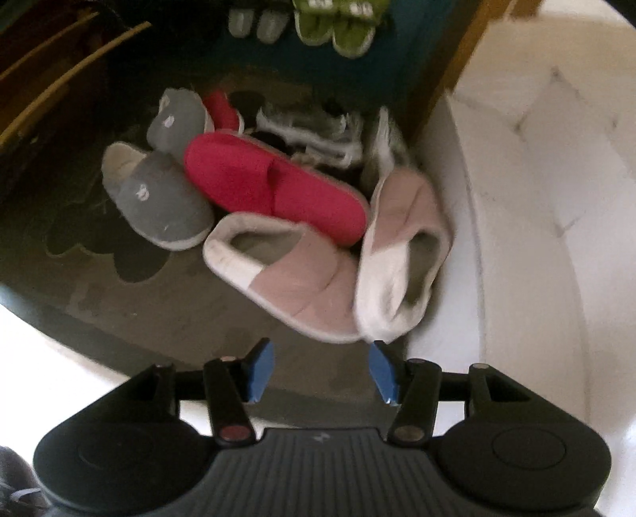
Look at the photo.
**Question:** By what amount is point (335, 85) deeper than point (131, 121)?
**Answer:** 7.5 inches

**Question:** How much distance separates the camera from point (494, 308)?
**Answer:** 10.4 inches

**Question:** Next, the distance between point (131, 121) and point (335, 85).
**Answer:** 21.3 inches

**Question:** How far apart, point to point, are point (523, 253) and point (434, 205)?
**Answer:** 5.7 inches

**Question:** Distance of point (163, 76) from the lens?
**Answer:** 23.8 inches

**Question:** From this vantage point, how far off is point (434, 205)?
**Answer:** 15.5 inches

